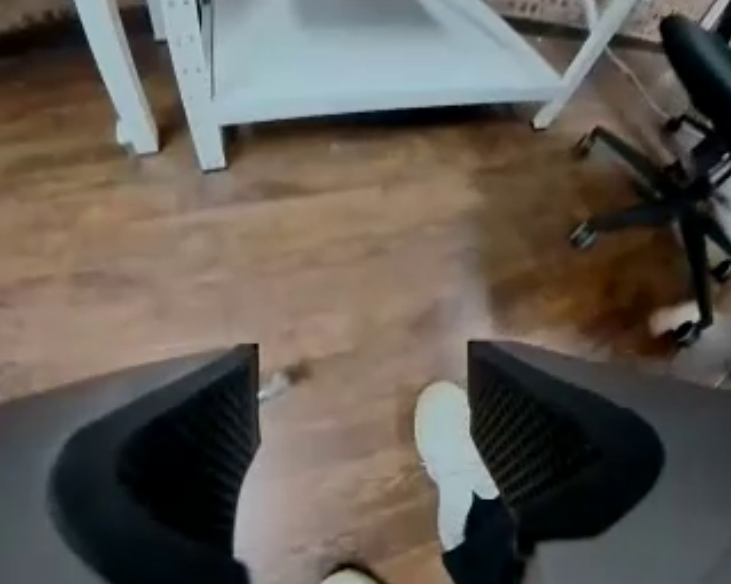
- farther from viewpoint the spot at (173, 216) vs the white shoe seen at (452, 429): the spot at (173, 216)
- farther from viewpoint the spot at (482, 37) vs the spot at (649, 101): the spot at (649, 101)
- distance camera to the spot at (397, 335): 635 mm
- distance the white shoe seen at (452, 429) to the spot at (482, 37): 953 mm
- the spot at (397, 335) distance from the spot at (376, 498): 267 mm
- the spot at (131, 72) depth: 474 mm
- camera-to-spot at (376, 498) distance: 545 mm
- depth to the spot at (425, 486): 560 mm
